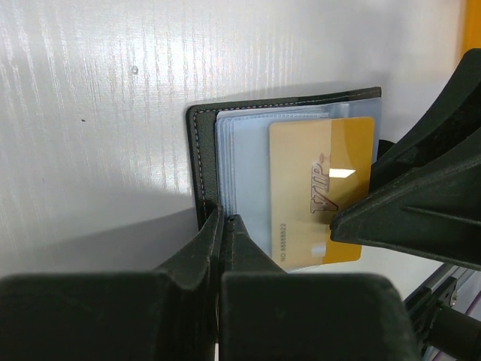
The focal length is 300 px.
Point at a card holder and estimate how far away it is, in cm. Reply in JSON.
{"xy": [201, 116], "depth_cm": 13.4}
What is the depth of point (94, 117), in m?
0.109
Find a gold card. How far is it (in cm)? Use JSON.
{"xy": [321, 157], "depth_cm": 14.7}
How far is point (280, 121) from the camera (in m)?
0.142
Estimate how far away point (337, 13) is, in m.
0.181
